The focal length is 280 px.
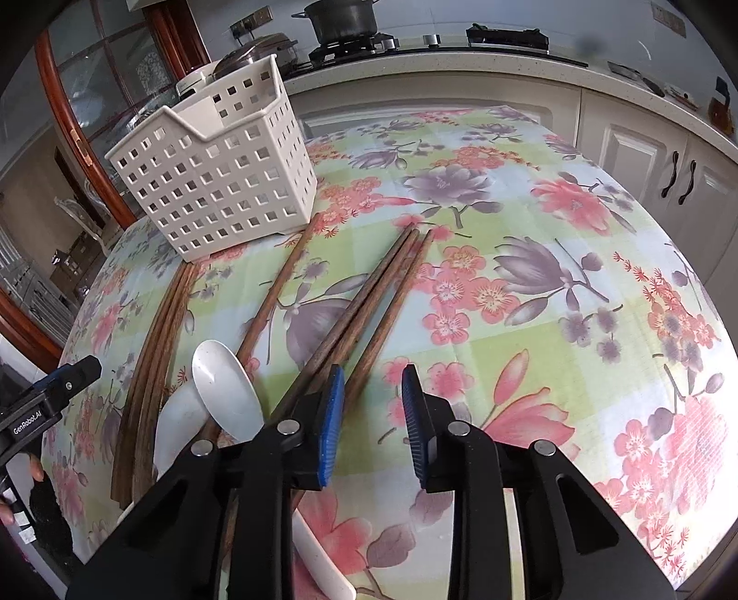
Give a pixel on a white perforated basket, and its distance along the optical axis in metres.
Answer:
[216,175], 0.177 metres

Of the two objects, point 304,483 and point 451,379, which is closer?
point 304,483

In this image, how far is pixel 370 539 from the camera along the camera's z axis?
0.095m

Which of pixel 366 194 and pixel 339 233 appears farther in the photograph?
pixel 366 194

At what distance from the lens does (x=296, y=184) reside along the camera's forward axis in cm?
20.7

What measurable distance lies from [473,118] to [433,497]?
1.464 feet

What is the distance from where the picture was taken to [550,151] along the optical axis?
25.0 cm

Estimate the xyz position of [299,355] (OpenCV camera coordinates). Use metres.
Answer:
(-0.042, 0.029, 0.160)

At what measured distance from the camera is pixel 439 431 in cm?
7.8

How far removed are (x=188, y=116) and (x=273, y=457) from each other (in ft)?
0.785

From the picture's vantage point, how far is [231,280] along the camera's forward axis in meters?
0.216

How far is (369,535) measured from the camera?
0.315ft

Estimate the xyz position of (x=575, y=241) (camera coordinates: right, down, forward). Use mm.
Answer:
(150, -47, 166)

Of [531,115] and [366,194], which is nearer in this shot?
[366,194]

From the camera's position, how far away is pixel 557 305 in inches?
5.57

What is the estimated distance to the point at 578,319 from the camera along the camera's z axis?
13.3 cm

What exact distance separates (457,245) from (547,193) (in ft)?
0.376

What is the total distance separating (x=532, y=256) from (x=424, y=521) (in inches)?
6.57
